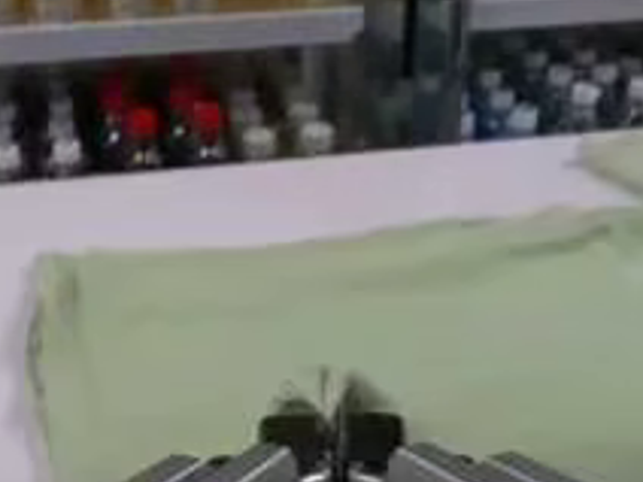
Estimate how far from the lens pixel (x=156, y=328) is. 0.429 m.
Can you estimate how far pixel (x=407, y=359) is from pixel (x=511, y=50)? 1.027 m.
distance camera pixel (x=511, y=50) 1.375 m.
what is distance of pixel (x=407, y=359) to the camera 0.422 m.
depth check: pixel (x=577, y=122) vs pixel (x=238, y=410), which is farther Pixel (x=577, y=122).
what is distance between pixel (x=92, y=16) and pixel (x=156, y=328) 0.692 m.
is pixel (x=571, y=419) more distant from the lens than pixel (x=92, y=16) No.
